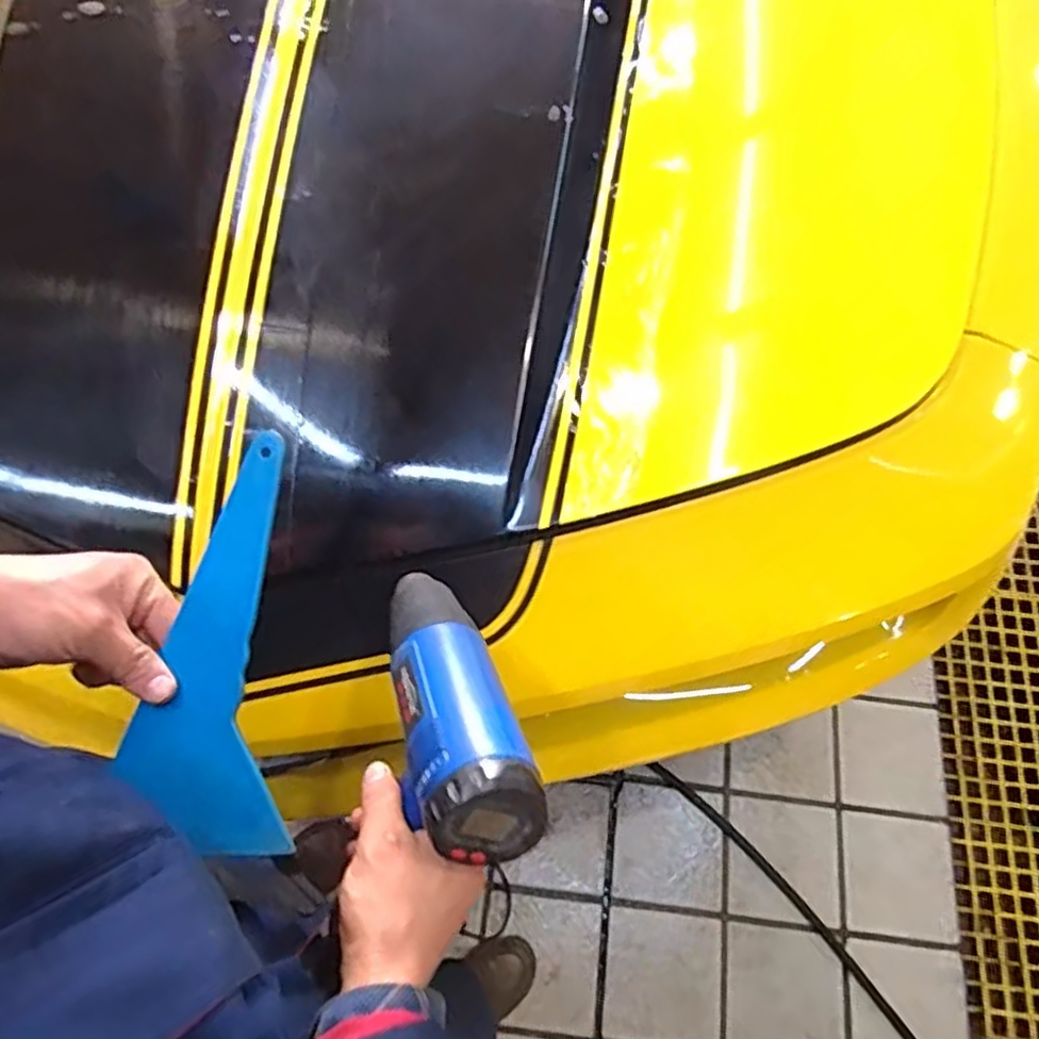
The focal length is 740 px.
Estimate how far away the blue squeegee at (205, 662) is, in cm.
46.0
